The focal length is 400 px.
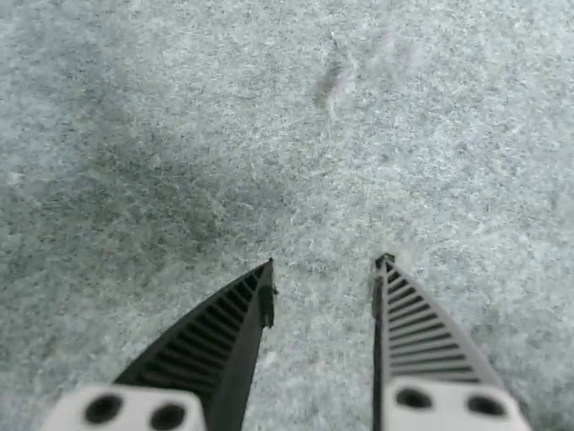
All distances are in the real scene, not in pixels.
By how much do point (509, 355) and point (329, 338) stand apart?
0.267ft

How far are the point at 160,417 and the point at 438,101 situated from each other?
0.204 m

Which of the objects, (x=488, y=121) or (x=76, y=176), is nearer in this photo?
(x=76, y=176)

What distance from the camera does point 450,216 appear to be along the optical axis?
197mm

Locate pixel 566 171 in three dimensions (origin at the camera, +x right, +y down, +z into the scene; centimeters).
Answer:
(14.9, -2.4, 21.5)

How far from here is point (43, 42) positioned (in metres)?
0.199

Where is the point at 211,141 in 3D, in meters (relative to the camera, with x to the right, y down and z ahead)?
(-0.036, -0.036, 0.193)

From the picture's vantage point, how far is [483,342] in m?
0.180

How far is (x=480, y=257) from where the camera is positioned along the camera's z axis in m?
0.193

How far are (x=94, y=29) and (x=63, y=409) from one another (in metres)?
0.194

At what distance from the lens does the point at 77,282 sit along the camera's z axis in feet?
0.545

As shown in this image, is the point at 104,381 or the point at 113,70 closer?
the point at 104,381

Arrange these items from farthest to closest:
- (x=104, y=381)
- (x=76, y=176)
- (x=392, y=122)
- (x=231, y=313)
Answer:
(x=392, y=122)
(x=76, y=176)
(x=104, y=381)
(x=231, y=313)

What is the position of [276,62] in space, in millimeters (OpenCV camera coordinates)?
(-5, -81, 213)

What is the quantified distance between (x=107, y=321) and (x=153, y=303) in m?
0.019

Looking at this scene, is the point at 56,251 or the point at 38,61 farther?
the point at 38,61

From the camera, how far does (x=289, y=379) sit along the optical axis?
165 millimetres

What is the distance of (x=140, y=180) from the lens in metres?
0.183

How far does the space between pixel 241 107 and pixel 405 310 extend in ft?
0.445

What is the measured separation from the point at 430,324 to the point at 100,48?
0.647ft

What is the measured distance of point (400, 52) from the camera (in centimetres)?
22.5

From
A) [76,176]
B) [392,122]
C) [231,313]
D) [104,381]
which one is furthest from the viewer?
[392,122]

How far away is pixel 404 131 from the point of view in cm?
20.9
